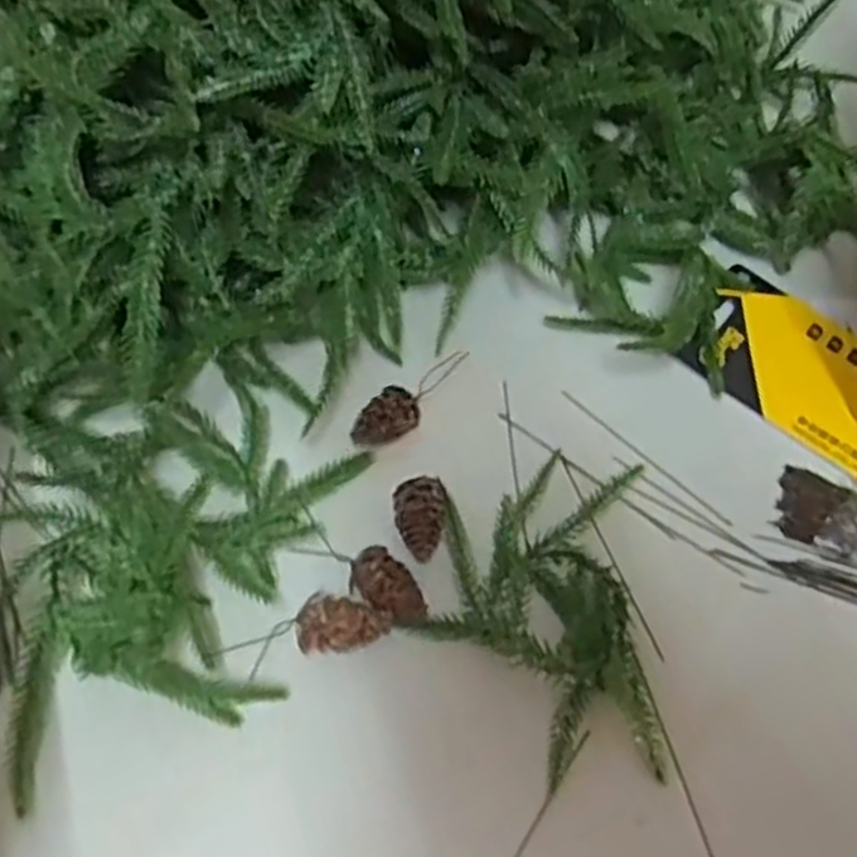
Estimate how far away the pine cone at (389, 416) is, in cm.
43.7
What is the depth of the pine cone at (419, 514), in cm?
41.1
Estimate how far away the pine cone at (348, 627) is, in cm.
38.1
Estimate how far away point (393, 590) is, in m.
0.382
